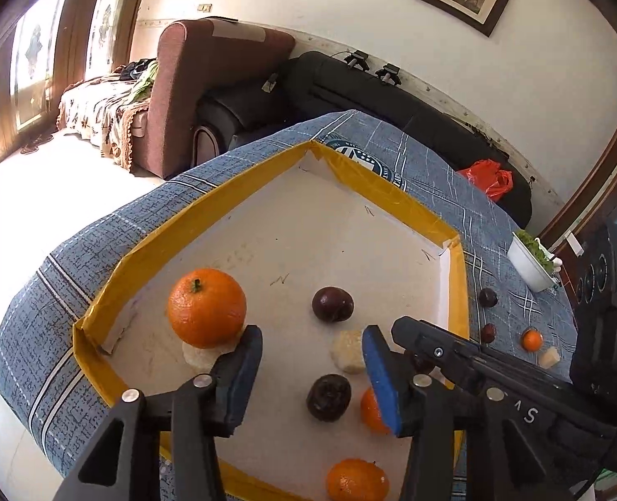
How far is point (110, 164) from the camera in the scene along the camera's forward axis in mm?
1216

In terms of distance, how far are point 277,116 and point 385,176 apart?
1.153 meters

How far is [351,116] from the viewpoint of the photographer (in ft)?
1.841

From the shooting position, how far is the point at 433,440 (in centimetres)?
4.6

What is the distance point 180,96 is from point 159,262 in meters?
1.217

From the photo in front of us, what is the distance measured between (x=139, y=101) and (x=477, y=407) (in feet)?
5.778

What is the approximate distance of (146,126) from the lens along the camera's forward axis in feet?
3.474

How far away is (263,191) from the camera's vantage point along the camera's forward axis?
24.8 cm

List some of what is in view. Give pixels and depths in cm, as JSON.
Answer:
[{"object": "pale chunk", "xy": [200, 357], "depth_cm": 11.3}, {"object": "dark fruit", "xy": [328, 396], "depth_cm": 12.7}]

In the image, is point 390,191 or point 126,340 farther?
point 390,191

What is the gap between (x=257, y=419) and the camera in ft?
0.397

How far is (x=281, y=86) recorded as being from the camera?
4.491 ft

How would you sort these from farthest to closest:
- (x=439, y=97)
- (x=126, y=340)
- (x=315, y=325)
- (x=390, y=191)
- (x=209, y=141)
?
1. (x=439, y=97)
2. (x=209, y=141)
3. (x=390, y=191)
4. (x=315, y=325)
5. (x=126, y=340)

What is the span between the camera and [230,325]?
0.102 metres

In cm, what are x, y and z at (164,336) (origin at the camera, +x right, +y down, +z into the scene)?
(-8.8, 5.1, 13.2)

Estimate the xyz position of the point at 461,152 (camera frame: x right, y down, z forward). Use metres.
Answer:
(0.913, -0.607, 1.254)

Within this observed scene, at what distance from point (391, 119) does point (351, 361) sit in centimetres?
149.6

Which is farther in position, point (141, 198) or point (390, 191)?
point (390, 191)
